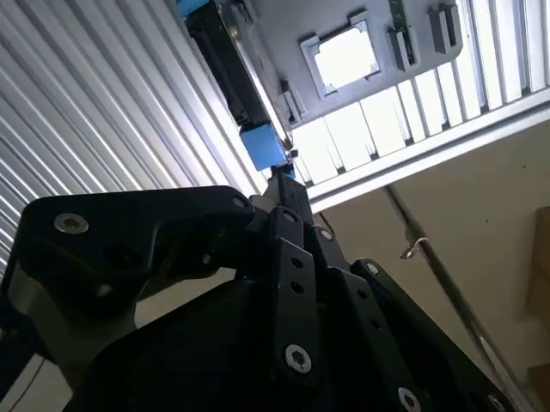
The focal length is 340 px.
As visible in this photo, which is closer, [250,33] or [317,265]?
[317,265]

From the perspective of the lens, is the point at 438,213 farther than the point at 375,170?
Yes

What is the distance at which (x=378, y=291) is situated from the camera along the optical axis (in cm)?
10.5

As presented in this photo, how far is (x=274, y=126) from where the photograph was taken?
0.203 m

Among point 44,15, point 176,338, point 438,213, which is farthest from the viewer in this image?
point 438,213

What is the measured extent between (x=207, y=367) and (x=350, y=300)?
41 millimetres

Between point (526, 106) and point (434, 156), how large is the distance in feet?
0.328

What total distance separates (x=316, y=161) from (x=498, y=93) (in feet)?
0.641

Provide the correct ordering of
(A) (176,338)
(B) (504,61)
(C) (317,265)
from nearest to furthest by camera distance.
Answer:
(A) (176,338)
(C) (317,265)
(B) (504,61)

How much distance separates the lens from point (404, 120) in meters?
0.355

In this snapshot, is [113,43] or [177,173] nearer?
[113,43]

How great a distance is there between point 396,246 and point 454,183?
310 millimetres

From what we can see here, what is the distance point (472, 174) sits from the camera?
1213 mm

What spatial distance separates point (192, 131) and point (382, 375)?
33.4cm

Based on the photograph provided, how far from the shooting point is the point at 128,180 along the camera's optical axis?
39.3 cm

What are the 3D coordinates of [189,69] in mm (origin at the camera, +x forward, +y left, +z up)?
(328, 82, 132)

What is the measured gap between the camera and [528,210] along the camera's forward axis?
1.281 meters

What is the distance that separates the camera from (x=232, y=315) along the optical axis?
7.5 cm

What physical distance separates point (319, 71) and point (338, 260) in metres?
0.246

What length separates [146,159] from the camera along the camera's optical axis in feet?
1.242

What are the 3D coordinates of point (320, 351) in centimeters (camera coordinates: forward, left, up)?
(6.9, -0.9, -3.0)

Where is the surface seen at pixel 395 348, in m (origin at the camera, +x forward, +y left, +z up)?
(0.077, -0.028, -0.033)

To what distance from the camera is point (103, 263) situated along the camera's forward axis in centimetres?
6.6
